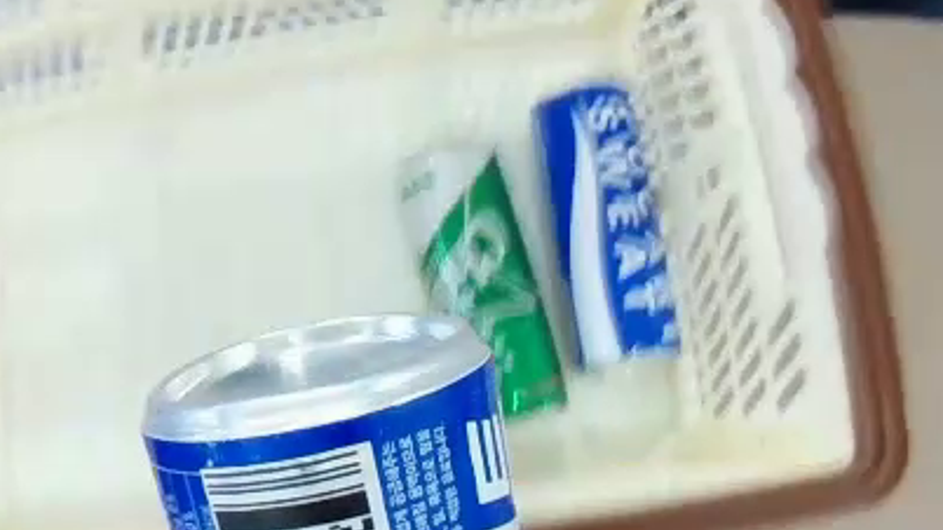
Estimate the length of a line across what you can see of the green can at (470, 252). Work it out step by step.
True size ~ 13.0 cm
Opposite edges: (439, 146), (519, 416)
Size in the image = sqrt((519 - 439)**2 + (416 - 146)**2) = 282 px
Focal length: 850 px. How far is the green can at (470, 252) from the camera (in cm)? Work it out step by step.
Distance = focal length * true size / size in the image = 850 * 13.0 / 282 = 39.2 cm
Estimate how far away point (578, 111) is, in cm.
37.7
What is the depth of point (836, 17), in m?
0.419
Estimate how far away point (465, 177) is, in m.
0.381
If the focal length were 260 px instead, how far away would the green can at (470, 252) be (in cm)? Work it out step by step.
Distance = focal length * true size / size in the image = 260 * 13.0 / 282 = 12.0 cm
